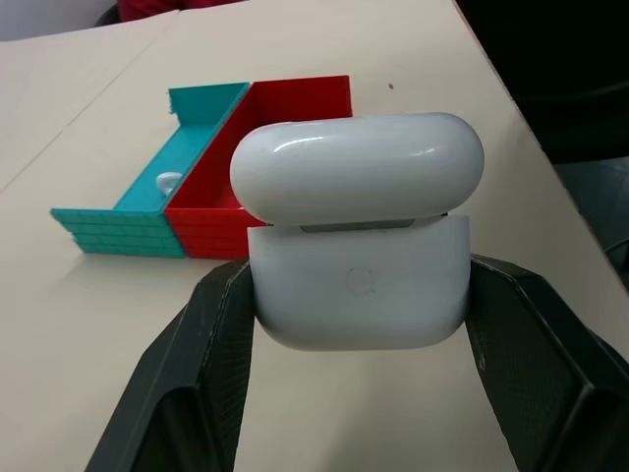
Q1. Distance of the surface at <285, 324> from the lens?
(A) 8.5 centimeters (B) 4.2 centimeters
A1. (A)

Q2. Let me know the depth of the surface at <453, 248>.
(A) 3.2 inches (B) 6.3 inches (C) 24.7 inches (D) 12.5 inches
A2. (A)

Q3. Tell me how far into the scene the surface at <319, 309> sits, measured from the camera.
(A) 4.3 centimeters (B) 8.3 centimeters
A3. (B)

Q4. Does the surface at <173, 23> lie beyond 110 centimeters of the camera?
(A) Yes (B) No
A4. (B)

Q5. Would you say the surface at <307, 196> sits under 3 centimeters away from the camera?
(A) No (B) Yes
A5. (A)

